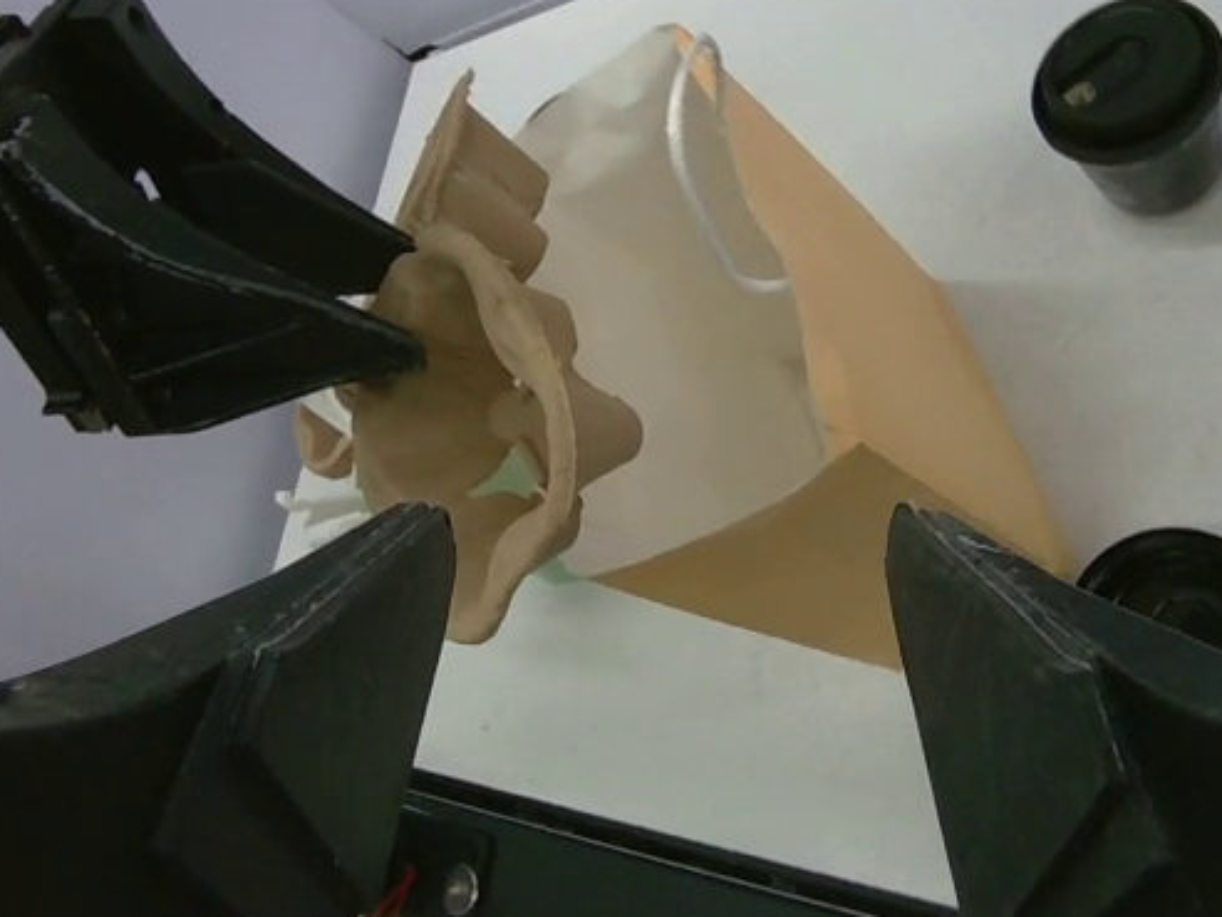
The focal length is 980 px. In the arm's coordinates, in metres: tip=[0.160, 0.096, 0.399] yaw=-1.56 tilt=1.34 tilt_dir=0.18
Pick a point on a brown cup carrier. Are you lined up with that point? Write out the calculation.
Brown cup carrier: pixel (514, 348)
Where the gripper would land if lowered vertically: (1165, 680)
Error right in the image ≈ -0.072 m
Error up in the image ≈ 0.055 m
Image right, in the arm's axes = (cos(yaw), sin(yaw)) = (cos(-1.56), sin(-1.56)) = (0.011, -1.000)
Image up, in the arm's axes = (-sin(yaw), cos(yaw)) = (1.000, 0.011)
Move = error right · image right + error up · image up = -0.072 · (0.011, -1.000) + 0.055 · (1.000, 0.011) = (0.054, 0.073) m
Goal = tip + move = (0.160, 0.096) + (0.054, 0.073) = (0.214, 0.169) m
Distance to move = √(0.054² + 0.073²) = 0.091 m
Lined up (within 0.02 m)? 0.091 ≥ 0.02, so no
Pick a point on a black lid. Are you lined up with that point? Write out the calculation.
Black lid: pixel (1186, 581)
Where the gripper would land if lowered vertically: (1165, 680)
Error right in the image ≈ 0.022 m
Error up in the image ≈ 0.036 m
Image right, in the arm's axes = (cos(yaw), sin(yaw)) = (cos(-1.56), sin(-1.56)) = (0.011, -1.000)
Image up, in the arm's axes = (-sin(yaw), cos(yaw)) = (1.000, 0.011)
Move = error right · image right + error up · image up = 0.022 · (0.011, -1.000) + 0.036 · (1.000, 0.011) = (0.036, -0.022) m
Goal = tip + move = (0.160, 0.096) + (0.036, -0.022) = (0.196, 0.074) m
Distance to move = √(0.036² + (-0.022)²) = 0.042 m
Lined up (within 0.02 m)? 0.042 ≥ 0.02, so no
